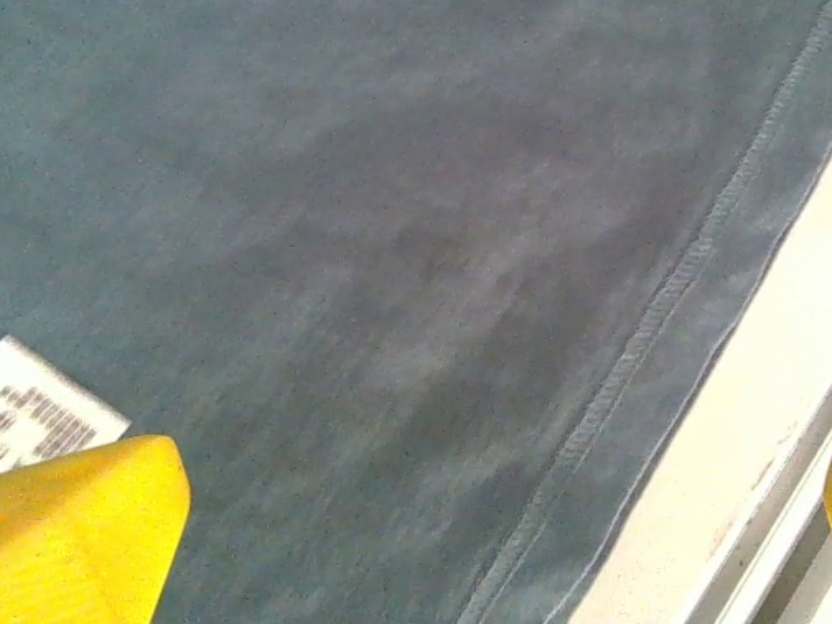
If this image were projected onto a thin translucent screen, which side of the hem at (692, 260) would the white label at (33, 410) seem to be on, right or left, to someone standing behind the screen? right
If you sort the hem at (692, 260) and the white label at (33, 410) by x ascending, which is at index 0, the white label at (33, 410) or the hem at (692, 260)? the white label
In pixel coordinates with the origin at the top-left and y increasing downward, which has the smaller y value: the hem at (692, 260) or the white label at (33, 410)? the hem
